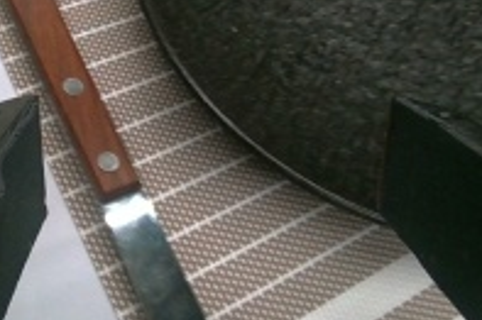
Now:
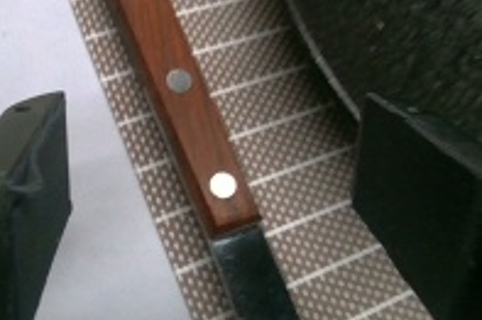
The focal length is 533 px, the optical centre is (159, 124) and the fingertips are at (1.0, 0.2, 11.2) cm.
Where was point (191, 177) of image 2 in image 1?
[85, 158]
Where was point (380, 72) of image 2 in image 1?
[232, 65]
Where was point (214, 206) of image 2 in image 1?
[102, 179]
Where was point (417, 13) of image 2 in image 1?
[268, 18]
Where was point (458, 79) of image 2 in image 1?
[301, 66]
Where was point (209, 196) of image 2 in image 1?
[97, 170]
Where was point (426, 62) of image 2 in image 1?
[274, 55]
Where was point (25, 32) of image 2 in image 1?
out of view
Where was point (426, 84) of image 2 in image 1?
[273, 71]
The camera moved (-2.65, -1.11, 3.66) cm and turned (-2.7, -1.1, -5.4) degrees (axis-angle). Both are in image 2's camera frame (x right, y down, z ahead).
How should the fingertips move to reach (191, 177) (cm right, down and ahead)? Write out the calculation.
Match in image 1: (85, 158)
Lens distortion: small
With the camera's turn undone = (85, 158) rotated by (2.7, 1.1, 5.4) degrees = (94, 126)
Disparity in x = 94 - 191 = -97 px
Pixels from centre = 94 - 159 = -65 px
Depth = (focal length · move right - pixels from centre · move ahead) / disparity = (533 · (-2.65) - (-65) · 3.66) / (-97) = (-1412.45 - (-237.9)) / (-97) = -1174.55 / (-97) = 12.1 cm
Right of the camera = (x - centre x) · depth / focal length = (191 - 159) · 12.1 / 533 = 0.7 cm
Down from the camera = (y - centre y) · depth / focal length = (177 - 124) · 12.1 / 533 = 1.2 cm
From the fingertips = (right, down, depth) - fingertips = (0.7, 1.2, 12.1) - (1.0, 0.2, 11.2) = (-0.3, 1.0, 0.9) cm
Between the fingers? maybe
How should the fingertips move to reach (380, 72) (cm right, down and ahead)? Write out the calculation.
Match in image 1: (232, 65)
Lens distortion: small
With the camera's turn undone = (232, 65) rotated by (2.7, 1.1, 5.4) degrees = (249, 47)
Disparity in x = 249 - 380 = -131 px
Pixels from centre = 249 - 159 = 90 px
Depth = (focal length · move right - pixels from centre · move ahead) / disparity = (533 · (-2.65) - 90 · 3.66) / (-131) = (-1412.45 - 329.4) / (-131) = -1741.85 / (-131) = 13.3 cm
Right of the camera = (x - centre x) · depth / focal length = (380 - 159) · 13.3 / 533 = 5.5 cm
Down from the camera = (y - centre y) · depth / focal length = (72 - 124) · 13.3 / 533 = -1.3 cm
From the fingertips = (right, down, depth) - fingertips = (5.5, -1.3, 13.3) - (1.0, 0.2, 11.2) = (4.5, -1.5, 2.1) cm
Between the fingers? no
